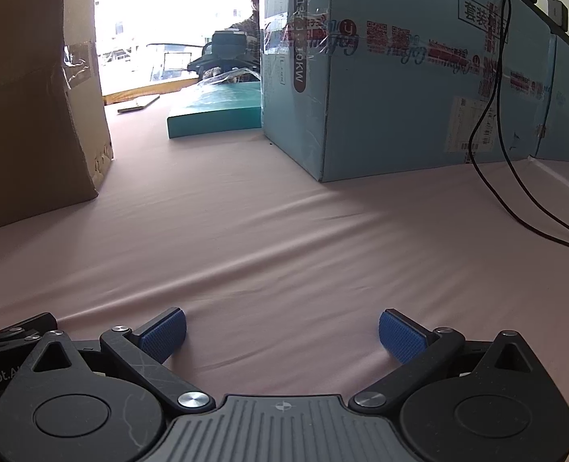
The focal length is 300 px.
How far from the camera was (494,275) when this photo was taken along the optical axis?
0.594 ft

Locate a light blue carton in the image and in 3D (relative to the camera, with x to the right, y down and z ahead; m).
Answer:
(411,85), at (0.122, -0.142, 0.247)

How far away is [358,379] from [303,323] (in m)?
0.04

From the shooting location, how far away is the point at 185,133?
403 mm

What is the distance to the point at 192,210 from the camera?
0.24 metres

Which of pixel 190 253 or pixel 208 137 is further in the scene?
pixel 208 137

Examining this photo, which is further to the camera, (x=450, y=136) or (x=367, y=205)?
(x=450, y=136)

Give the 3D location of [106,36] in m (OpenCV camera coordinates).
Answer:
(-1.683, -1.881, 2.030)

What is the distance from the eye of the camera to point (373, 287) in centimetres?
17.5

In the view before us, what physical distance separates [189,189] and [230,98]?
0.27m

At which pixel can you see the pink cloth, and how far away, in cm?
(290, 254), 19.8 cm

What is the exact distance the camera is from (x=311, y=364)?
0.434 ft

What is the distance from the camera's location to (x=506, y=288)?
0.17m

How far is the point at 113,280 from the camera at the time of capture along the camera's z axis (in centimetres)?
17.1

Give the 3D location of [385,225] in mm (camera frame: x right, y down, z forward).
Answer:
(80, -5, 229)

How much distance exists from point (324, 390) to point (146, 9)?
10.523 feet

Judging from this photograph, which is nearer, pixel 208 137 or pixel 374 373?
pixel 374 373

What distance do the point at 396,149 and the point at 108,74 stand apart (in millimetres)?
3013

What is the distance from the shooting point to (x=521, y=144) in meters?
0.38
